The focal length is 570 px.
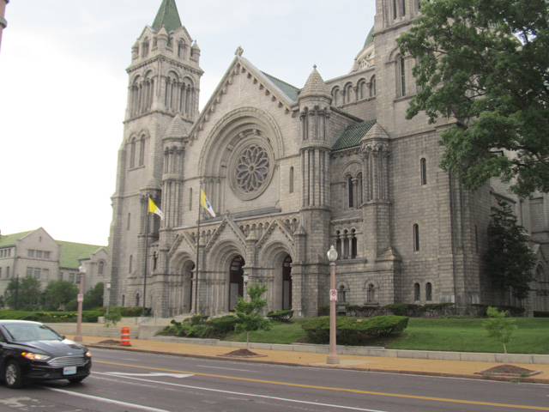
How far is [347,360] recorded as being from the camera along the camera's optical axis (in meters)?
22.8

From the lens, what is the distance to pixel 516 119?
25297 millimetres

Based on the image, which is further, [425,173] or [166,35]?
[166,35]

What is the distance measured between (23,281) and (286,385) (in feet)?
232

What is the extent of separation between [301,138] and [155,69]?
26.2m

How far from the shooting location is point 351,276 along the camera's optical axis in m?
39.6

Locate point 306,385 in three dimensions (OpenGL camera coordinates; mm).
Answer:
(835, -4667, -14680)

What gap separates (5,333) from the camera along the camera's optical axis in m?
14.2

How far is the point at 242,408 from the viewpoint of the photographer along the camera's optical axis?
11.2m

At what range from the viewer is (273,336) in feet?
98.6

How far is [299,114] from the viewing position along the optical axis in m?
44.1

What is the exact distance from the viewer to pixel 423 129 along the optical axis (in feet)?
128

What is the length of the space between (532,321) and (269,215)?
2075 cm

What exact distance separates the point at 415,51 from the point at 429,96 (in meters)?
2.54

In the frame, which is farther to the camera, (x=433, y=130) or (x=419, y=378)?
(x=433, y=130)

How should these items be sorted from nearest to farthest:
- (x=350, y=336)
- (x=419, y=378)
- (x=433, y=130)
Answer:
(x=419, y=378)
(x=350, y=336)
(x=433, y=130)

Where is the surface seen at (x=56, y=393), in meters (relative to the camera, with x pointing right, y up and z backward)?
(-4.94, -4.24, -12.79)

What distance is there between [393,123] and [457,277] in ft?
40.0

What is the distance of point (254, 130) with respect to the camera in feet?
164

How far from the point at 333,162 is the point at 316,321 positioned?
18.2m

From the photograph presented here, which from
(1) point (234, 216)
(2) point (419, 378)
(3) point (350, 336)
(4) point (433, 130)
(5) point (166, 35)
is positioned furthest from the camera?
(5) point (166, 35)

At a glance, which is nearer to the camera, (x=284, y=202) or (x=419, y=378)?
(x=419, y=378)

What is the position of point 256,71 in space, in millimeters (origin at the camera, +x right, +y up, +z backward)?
(-1516, 11570, -48719)
